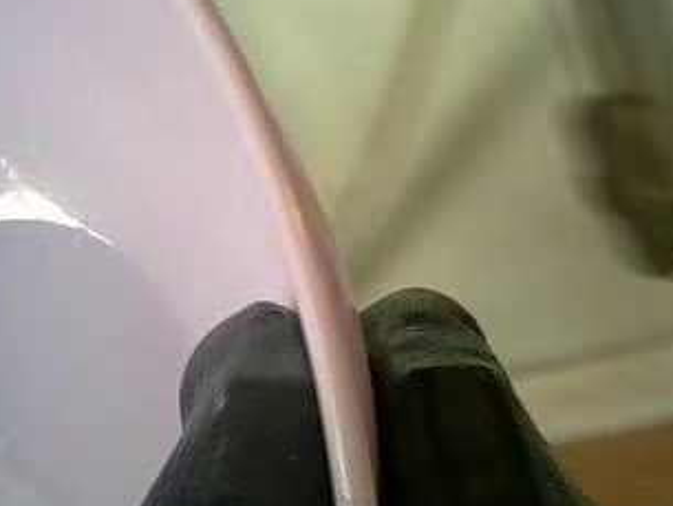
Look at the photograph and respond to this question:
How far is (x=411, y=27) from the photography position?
35.8 cm

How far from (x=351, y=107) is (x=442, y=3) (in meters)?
0.055

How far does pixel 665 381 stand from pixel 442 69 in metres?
0.167

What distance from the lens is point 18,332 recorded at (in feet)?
0.410

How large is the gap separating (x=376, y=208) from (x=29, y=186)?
273 mm

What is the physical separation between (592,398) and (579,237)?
0.078m

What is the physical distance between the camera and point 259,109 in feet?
0.225

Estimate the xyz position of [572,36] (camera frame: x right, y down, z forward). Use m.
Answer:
(0.088, -0.081, 0.345)

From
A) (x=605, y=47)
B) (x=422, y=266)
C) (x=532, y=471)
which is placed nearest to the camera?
(x=532, y=471)

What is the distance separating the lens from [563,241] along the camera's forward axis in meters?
0.381

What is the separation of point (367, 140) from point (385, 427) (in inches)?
12.43

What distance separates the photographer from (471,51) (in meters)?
0.357

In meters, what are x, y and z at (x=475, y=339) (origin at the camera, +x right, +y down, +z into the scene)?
(0.012, 0.008, 0.079)

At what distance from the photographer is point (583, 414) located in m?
0.411

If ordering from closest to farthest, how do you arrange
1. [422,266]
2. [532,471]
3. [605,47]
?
[532,471], [605,47], [422,266]

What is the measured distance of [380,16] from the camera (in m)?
0.360

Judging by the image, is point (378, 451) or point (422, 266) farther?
point (422, 266)

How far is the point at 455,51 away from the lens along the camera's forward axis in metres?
0.358

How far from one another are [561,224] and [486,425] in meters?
0.323

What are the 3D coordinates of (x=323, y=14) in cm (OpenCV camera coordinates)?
(-0.6, -9.6, 36.4)

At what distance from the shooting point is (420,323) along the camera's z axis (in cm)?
7.9

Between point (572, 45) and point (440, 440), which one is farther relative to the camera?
point (572, 45)
